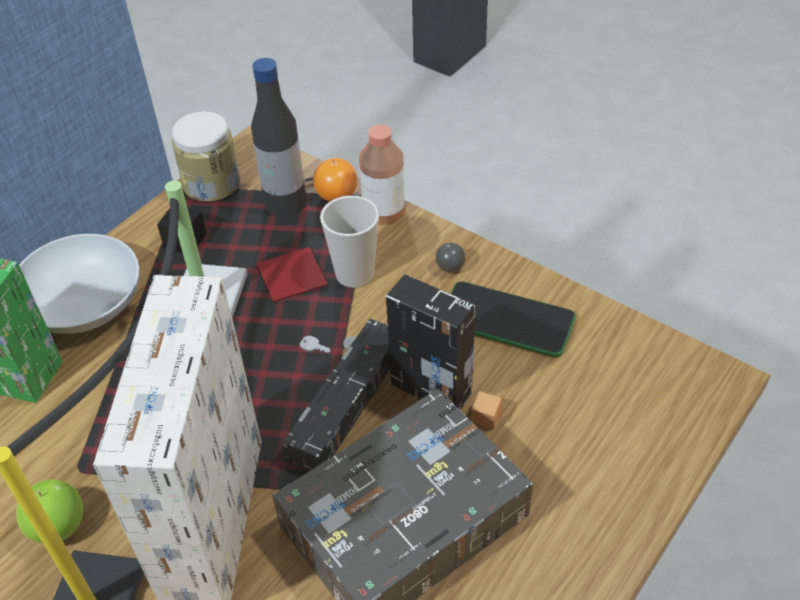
Of the box @ (430, 340) and the bowl @ (81, 281), which lies nearer to the camera? Use a full sentence.
When the box @ (430, 340) and the bowl @ (81, 281) are compared by distance to the camera, the closer is the box.
Give the depth of the bottle @ (276, 144) relative to the camera. Use a full sentence.
Along the camera's viewing axis, the bottle @ (276, 144) is 4.3 feet out.
How far does point (680, 42) lie from the point of view of this shot? Use a full sentence.
The photo places point (680, 42) at a depth of 10.2 feet.
Identify the one closer to the camera: point (572, 382) or point (44, 97). Use a full sentence.
Weighing point (572, 382) against point (44, 97) for camera distance, the nearer is point (572, 382).
Which one is less deep in the scene, point (629, 86) or the phone @ (517, 319)? Use a full sentence.
Of point (629, 86) and the phone @ (517, 319), the camera is closer to the phone @ (517, 319).
